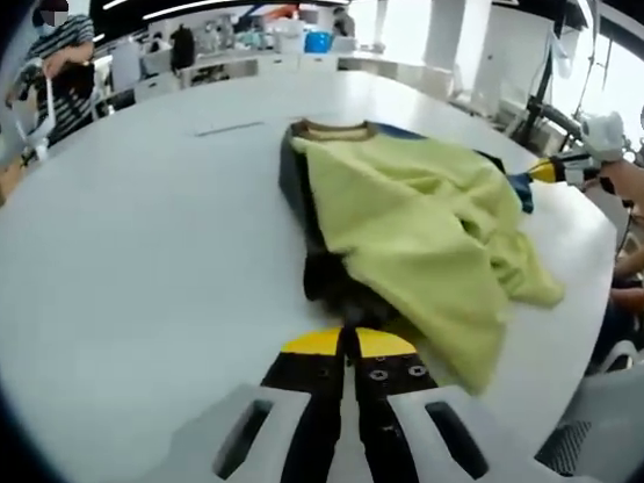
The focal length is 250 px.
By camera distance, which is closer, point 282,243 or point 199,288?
point 199,288

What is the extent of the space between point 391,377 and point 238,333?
0.113 m

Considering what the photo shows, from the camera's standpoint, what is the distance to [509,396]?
0.109m

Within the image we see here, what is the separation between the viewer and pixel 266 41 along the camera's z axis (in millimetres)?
3827

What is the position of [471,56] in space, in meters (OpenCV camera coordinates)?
(2.338, -2.960, 2.559)

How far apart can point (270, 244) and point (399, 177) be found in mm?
163

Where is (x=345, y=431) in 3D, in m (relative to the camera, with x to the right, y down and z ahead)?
(0.010, 0.109, 0.109)

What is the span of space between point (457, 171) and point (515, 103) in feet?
7.132

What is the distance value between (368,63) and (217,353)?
11.085 feet

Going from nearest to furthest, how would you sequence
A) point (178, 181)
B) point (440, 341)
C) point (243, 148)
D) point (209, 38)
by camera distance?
point (440, 341) → point (178, 181) → point (243, 148) → point (209, 38)

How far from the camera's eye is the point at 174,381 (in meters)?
0.121

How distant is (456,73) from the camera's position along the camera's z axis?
2406 mm

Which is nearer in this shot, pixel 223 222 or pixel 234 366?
pixel 234 366

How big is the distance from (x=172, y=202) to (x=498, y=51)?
5029 mm

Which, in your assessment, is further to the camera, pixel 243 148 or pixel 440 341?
pixel 243 148

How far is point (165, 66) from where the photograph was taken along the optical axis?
1.394m

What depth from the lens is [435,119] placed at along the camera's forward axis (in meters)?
0.496

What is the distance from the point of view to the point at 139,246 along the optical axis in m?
0.195

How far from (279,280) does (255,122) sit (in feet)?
1.116

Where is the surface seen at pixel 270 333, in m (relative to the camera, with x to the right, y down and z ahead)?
(-0.034, 0.061, 0.153)

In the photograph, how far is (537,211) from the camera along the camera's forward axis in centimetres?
25.7

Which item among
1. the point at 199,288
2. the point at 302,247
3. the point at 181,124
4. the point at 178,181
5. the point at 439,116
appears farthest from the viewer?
the point at 439,116

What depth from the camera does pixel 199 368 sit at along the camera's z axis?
131mm
